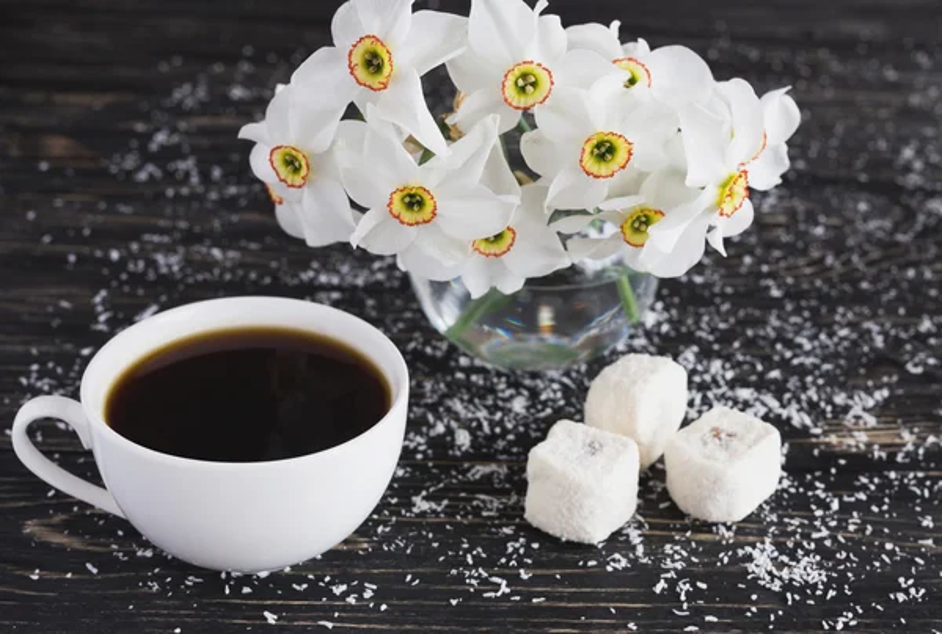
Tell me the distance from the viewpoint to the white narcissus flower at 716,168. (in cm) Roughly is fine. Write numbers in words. sixty-six centimetres
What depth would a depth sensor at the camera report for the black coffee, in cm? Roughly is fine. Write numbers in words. sixty-seven centimetres
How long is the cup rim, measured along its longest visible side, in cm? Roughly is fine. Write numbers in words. ten centimetres
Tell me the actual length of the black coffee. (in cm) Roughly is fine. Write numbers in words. nine centimetres
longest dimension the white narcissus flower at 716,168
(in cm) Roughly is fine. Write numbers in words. five centimetres
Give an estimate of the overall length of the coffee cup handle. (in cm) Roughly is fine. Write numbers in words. five centimetres
